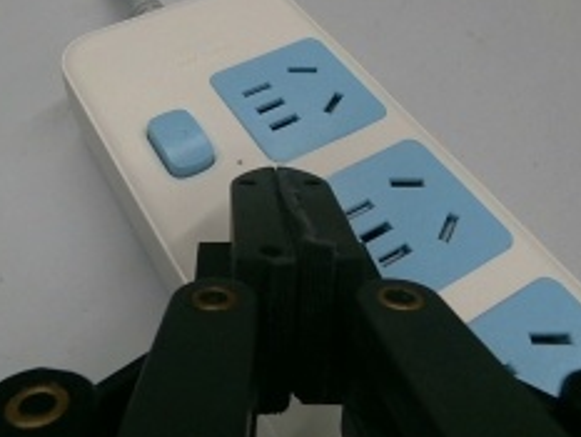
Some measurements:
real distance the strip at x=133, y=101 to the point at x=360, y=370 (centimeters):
9.1
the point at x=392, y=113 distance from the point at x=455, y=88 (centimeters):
5.8
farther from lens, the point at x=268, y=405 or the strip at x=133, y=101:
strip at x=133, y=101
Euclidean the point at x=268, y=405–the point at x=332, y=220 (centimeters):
3.0
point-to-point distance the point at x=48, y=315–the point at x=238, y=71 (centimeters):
7.9
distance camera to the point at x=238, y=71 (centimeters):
14.1
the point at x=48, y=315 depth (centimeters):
13.0
